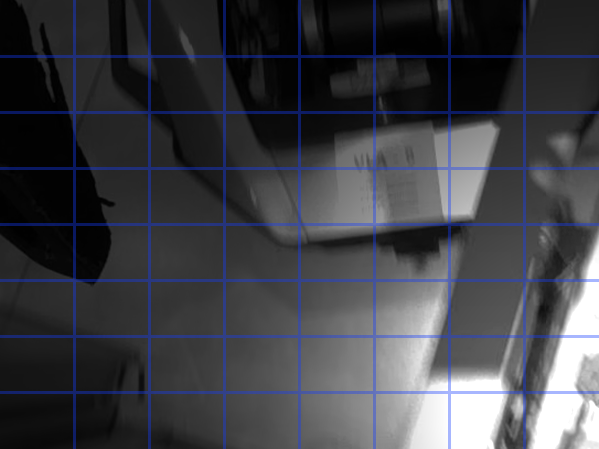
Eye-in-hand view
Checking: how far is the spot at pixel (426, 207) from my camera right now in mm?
716 mm

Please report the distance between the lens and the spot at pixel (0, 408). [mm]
698 mm

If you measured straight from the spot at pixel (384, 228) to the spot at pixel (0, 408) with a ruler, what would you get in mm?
385 mm

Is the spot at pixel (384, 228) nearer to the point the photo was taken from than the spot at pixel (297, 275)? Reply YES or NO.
YES

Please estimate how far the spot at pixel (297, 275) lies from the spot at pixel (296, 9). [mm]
370 mm

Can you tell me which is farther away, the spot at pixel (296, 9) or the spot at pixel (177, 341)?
The spot at pixel (177, 341)

